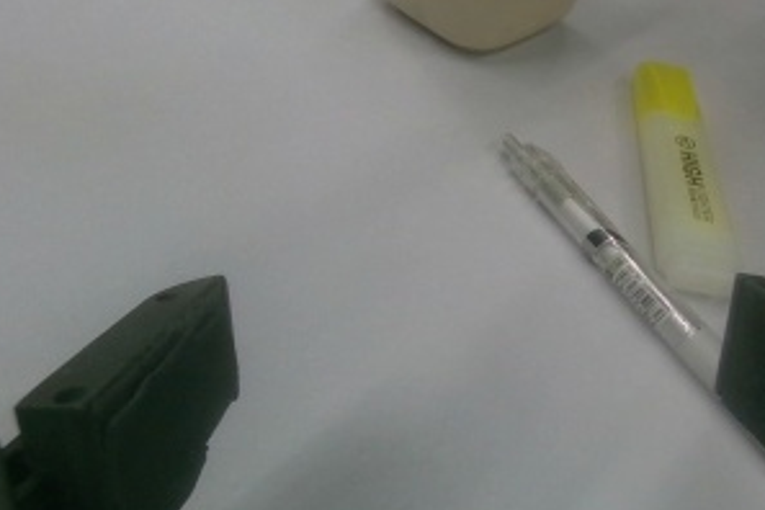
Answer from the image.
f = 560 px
The yellow highlighter lies at roughly 7.6 inches from the camera.
Side to side, the width of the yellow highlighter is about 0.9 inches.
